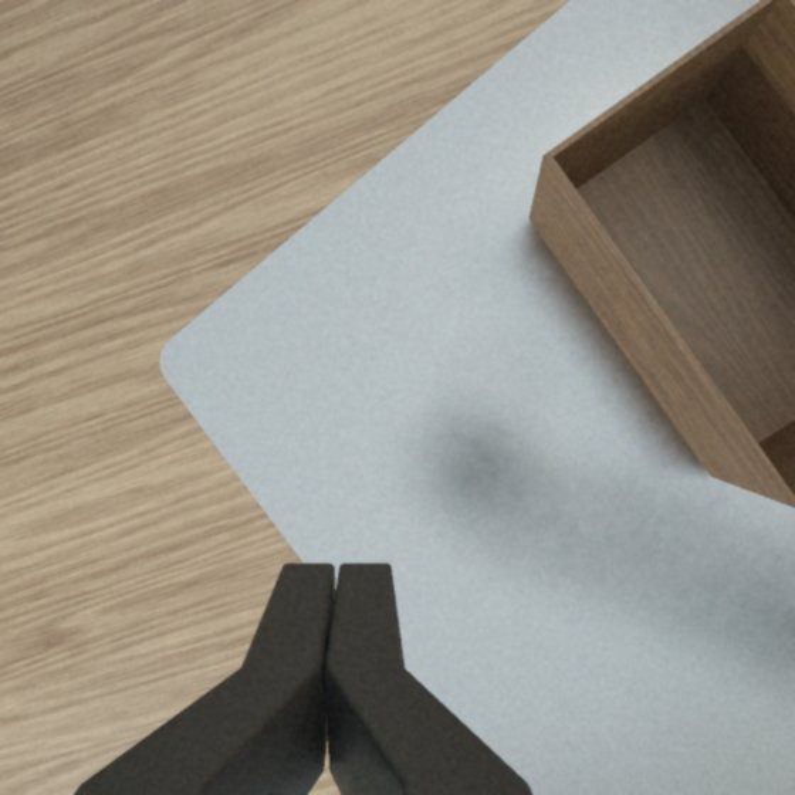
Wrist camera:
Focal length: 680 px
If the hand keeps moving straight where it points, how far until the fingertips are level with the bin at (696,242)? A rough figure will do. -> about 21 cm
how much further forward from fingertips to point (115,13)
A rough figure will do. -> about 29 cm
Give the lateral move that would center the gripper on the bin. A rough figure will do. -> right 15 cm
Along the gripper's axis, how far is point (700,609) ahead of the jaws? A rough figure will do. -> about 16 cm
